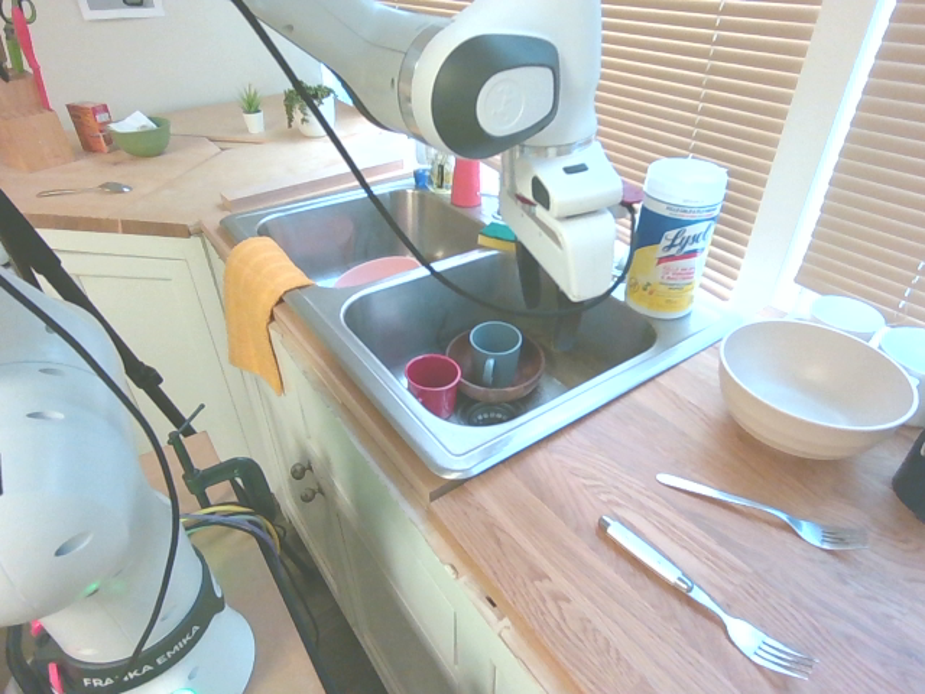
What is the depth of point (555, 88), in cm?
42.2
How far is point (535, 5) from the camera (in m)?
0.405
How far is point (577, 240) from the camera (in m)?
0.473
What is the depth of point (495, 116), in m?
0.404
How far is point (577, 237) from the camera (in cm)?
47.2
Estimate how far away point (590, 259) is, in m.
0.483
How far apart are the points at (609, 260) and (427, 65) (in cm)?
21.4
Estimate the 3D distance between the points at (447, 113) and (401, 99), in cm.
5.4
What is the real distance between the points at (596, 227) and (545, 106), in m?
0.107
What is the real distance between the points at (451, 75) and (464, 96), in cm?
1.5
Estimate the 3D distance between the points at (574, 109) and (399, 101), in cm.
14.2
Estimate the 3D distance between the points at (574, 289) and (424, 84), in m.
0.209
